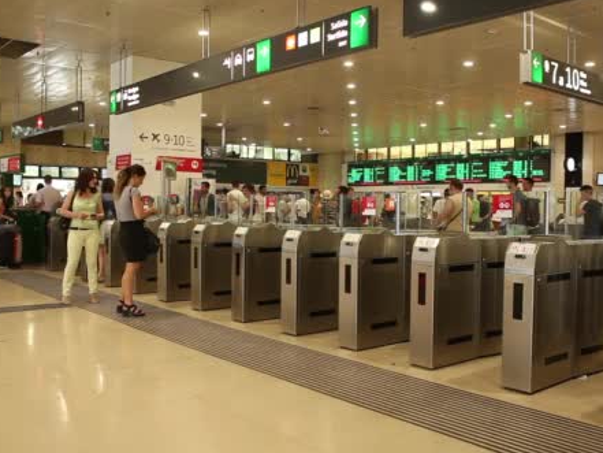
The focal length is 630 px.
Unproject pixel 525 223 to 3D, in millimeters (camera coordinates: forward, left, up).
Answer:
(5524, -1980, 24)

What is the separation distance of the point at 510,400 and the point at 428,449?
1174 mm

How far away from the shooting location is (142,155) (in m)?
10.5

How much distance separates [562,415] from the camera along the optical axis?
3.79 meters

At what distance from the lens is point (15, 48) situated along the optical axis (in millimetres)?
10275

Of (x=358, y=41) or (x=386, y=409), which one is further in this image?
(x=358, y=41)

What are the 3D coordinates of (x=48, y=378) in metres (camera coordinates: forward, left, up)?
(4.27, 1.71, -1.03)

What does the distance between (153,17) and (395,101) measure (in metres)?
7.35

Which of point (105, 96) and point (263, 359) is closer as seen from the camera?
point (263, 359)

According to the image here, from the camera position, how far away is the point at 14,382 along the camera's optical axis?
164 inches

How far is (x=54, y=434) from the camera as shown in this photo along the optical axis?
3.24 meters

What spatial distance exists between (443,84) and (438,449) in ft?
33.3

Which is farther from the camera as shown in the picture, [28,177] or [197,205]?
[28,177]

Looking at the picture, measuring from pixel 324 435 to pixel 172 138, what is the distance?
8323 millimetres

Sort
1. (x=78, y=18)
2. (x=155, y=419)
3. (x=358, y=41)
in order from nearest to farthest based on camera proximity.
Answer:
(x=155, y=419) < (x=358, y=41) < (x=78, y=18)

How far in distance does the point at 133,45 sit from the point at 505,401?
26.6 feet

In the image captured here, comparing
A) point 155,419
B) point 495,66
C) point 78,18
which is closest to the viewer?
point 155,419

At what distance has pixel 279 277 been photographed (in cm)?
689

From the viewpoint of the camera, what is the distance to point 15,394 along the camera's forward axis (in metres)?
3.89

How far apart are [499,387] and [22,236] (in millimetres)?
9694

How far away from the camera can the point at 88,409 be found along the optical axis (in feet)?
12.0

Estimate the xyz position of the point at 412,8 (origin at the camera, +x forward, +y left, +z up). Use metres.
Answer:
(4.61, -0.81, 1.60)

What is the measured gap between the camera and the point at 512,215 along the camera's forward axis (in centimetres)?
551
